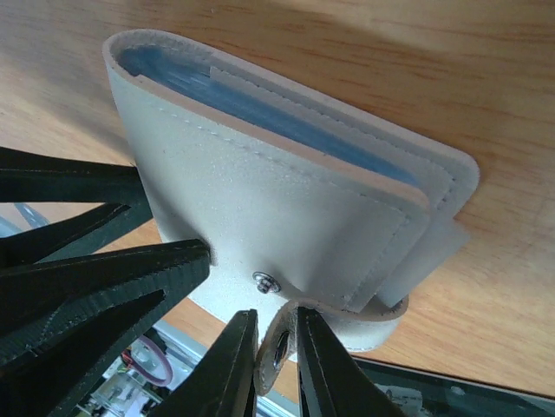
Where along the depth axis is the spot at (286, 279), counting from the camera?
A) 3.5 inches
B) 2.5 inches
A) 3.5 inches
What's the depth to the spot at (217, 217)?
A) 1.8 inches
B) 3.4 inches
B) 3.4 inches
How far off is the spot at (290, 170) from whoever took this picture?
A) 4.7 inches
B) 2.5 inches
B) 2.5 inches
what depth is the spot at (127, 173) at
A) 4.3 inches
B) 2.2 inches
A) 4.3 inches
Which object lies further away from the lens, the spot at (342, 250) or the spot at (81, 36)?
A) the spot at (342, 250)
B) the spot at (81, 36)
B) the spot at (81, 36)
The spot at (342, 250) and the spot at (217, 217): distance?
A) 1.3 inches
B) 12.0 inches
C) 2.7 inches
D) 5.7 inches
A) 1.3 inches
